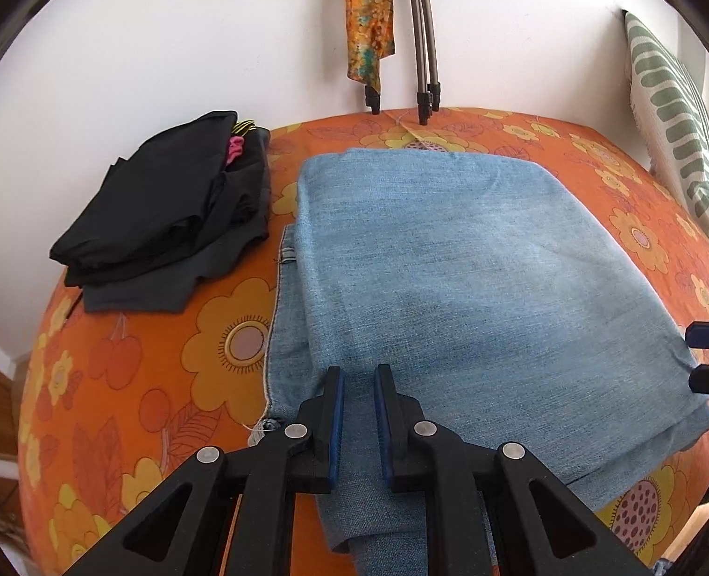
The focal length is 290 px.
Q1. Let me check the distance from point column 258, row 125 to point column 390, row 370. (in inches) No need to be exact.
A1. 18 in.

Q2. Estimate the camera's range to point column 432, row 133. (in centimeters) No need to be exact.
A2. 35 cm.

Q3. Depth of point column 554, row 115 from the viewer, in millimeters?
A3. 456 mm.

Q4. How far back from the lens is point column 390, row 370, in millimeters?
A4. 108 mm.

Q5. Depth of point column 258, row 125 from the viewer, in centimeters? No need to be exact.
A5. 40 cm.

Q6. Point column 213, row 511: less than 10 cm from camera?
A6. Yep.

